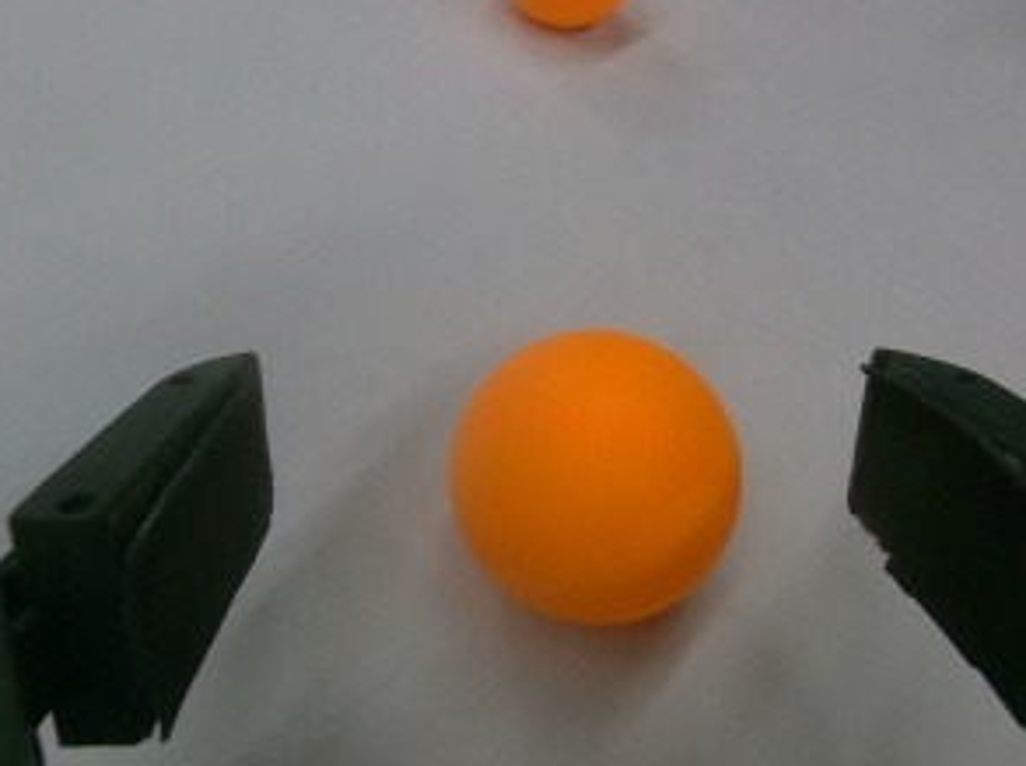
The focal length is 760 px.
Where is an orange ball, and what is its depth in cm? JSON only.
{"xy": [597, 442], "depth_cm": 8.8}
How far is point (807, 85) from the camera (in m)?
0.208
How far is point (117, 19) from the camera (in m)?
0.190
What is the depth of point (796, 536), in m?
0.125
